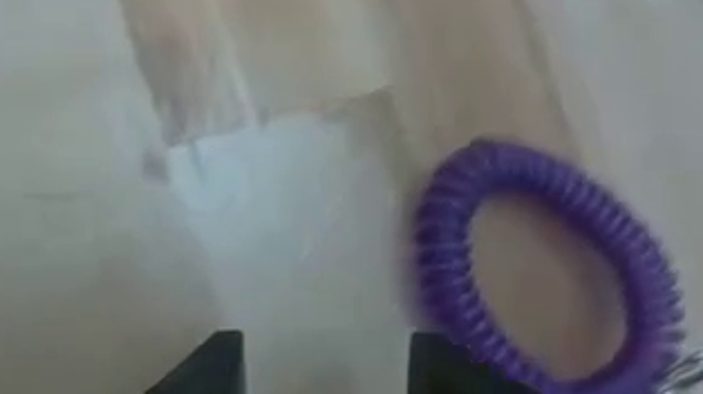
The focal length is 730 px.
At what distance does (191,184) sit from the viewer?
0.12 m

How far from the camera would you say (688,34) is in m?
0.17

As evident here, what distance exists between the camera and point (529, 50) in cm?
14.9

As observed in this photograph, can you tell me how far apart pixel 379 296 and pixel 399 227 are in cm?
1.3

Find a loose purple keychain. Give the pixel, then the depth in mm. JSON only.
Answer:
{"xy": [549, 280], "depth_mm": 143}

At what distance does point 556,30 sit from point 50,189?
0.10 m

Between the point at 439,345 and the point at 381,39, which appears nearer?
the point at 439,345

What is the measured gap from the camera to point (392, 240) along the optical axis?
0.13 meters

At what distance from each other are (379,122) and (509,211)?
31mm

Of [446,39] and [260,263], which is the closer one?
[260,263]

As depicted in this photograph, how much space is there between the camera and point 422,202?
5.29 inches

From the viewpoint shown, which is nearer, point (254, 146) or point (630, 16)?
point (254, 146)

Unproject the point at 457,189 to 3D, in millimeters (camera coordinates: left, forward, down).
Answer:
(-18, 134, -1)

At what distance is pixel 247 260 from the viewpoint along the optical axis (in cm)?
12.0

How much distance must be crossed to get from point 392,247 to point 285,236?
2.0 cm

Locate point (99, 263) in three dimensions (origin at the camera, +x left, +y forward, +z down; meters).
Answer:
(0.040, 0.110, 0.010)

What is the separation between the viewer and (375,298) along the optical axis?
12.8 centimetres

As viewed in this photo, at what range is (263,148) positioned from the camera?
0.408 ft
